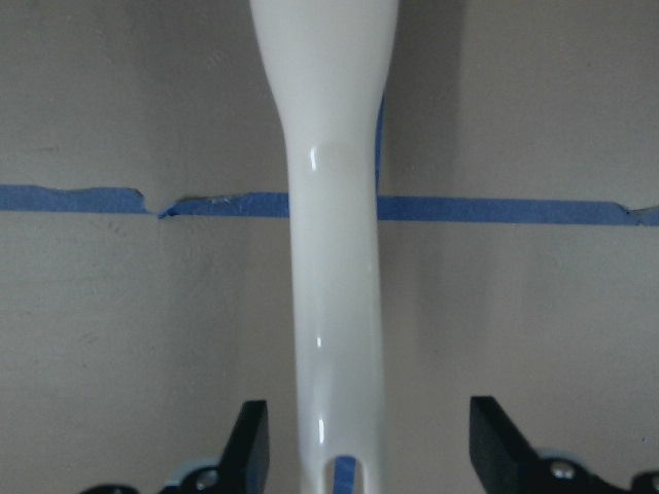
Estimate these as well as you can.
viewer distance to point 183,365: 20.5 cm
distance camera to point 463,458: 23.2 cm
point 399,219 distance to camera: 18.8 cm
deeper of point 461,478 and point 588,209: point 461,478
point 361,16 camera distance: 11.3 cm
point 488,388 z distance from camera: 21.9 cm
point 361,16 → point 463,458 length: 20.5 cm
